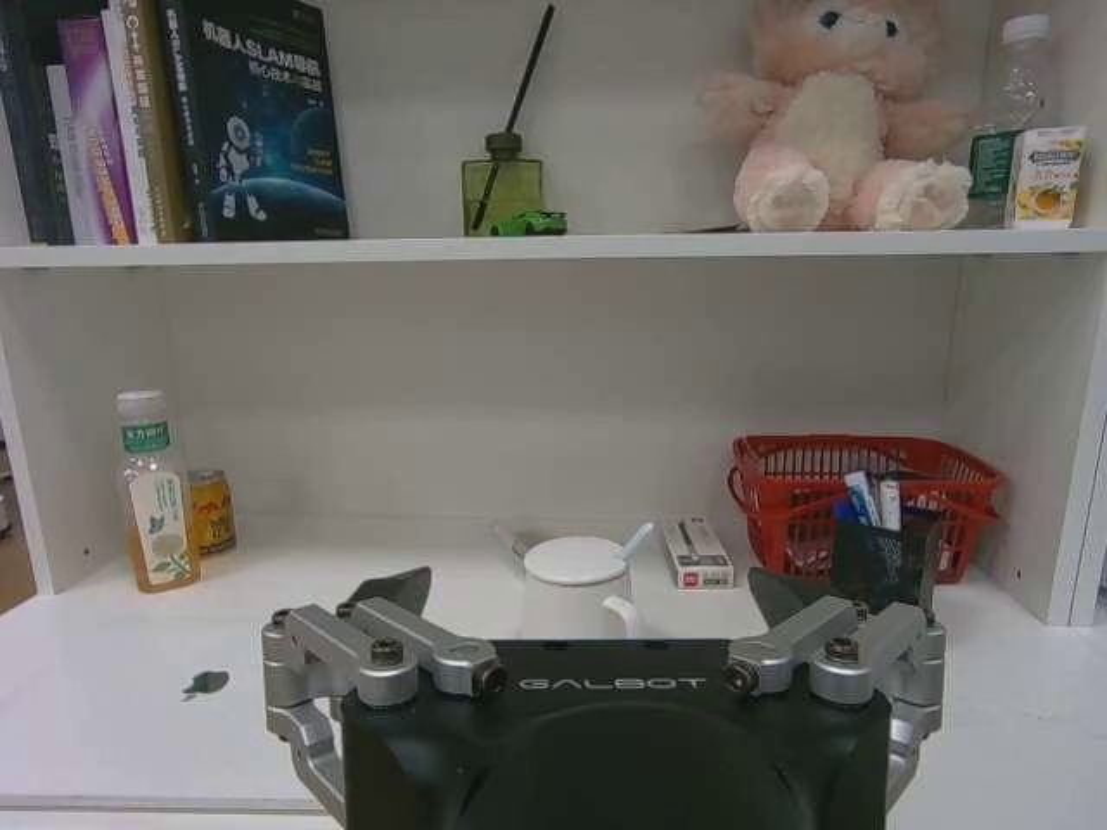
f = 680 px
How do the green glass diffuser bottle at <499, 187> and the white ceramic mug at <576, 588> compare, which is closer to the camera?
the white ceramic mug

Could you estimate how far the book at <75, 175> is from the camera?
66.3 centimetres

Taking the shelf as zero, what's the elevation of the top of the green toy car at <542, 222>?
36.1 centimetres

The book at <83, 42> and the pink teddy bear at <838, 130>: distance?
70.3 centimetres

